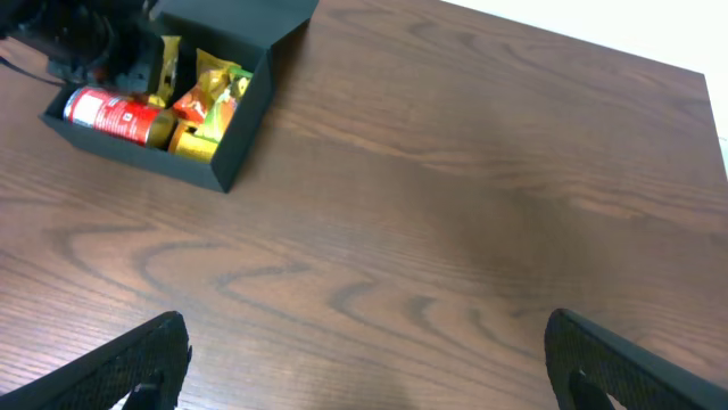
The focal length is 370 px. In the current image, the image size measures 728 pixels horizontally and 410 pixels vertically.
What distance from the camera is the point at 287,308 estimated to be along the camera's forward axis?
0.432m

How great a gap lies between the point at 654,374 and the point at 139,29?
0.462m

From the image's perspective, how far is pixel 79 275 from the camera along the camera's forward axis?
16.38 inches

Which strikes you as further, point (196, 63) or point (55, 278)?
point (196, 63)

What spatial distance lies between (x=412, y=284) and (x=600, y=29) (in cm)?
58.8

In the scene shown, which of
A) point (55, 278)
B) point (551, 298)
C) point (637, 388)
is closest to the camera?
point (637, 388)

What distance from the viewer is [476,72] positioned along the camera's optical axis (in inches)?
24.01

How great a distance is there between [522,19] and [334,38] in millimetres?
355

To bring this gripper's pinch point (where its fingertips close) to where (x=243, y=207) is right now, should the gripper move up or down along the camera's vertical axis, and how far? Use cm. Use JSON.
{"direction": "up", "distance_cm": 2.9}

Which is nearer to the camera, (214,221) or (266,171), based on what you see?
(214,221)

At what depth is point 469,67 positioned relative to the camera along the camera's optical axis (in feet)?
2.005

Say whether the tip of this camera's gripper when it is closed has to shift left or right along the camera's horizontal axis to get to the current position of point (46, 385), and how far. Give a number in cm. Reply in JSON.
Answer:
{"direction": "left", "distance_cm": 5.3}

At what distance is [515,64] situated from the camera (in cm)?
62.9

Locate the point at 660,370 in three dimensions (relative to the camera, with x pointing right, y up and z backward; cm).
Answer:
(5.2, -2.9, -6.3)

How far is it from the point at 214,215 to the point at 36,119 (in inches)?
10.72

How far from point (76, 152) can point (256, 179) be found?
0.230 metres

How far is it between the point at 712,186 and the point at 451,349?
516 millimetres

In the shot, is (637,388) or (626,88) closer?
(637,388)

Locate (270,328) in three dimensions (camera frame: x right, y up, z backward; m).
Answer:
(-0.103, -0.143, -0.421)

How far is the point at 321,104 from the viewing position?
0.546 m

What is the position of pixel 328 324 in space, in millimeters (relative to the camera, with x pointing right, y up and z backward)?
(-38, -141, -431)

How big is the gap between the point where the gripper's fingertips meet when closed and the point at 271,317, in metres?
0.360

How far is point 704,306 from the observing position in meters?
0.501

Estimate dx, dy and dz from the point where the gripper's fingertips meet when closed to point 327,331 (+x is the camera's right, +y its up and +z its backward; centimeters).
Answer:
(-3.9, -11.4, -33.3)

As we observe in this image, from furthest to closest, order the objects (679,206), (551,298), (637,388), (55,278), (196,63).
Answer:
(679,206)
(196,63)
(551,298)
(55,278)
(637,388)

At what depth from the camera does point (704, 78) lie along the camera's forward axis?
2.226 feet

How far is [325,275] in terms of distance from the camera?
0.452 m
